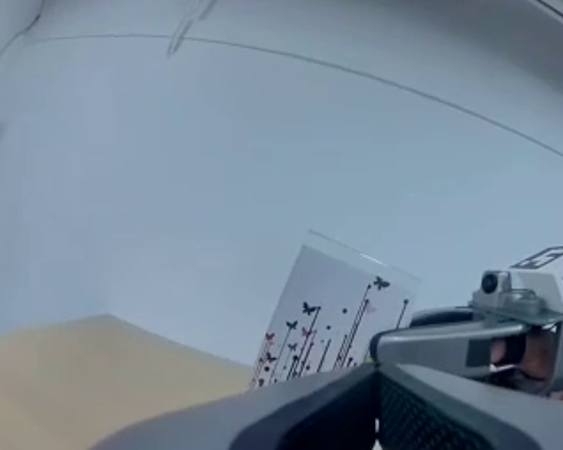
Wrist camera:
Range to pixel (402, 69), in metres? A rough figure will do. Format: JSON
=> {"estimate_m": 1.11}
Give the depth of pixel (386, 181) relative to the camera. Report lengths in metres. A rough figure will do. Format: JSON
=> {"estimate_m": 1.05}
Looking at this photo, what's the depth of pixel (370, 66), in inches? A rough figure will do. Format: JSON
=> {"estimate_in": 45}
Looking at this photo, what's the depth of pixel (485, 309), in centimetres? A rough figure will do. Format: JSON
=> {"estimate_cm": 18}
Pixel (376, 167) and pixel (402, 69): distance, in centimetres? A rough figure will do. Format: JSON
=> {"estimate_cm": 55}
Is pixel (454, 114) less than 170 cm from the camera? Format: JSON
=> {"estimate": true}
